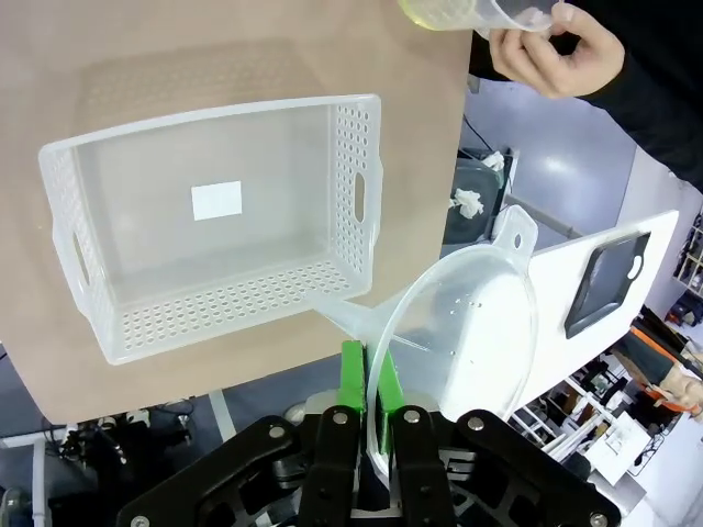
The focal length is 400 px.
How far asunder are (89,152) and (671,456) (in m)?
5.510

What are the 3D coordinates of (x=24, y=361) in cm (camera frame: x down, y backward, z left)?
(10.8, -33.7, 38.1)

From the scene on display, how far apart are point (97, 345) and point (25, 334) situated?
90 mm

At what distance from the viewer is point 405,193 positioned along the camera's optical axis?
50.7cm

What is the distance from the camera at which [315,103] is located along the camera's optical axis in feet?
1.060

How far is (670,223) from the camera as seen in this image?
46.35 inches

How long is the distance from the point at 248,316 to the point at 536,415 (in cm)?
311.5

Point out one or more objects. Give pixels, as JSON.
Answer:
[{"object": "clear funnel", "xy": [467, 331]}]

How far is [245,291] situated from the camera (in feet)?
1.422

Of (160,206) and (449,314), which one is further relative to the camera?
(160,206)

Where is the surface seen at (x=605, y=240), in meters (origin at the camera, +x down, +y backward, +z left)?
(-0.071, -0.890, -0.655)

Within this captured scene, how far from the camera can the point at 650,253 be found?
1.164m

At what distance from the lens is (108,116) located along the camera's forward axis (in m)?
0.293

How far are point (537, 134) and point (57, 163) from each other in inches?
77.99

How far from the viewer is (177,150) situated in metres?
0.344

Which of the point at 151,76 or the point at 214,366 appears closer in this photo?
the point at 151,76

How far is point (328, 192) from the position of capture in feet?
1.467

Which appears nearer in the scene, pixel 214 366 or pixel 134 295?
pixel 134 295
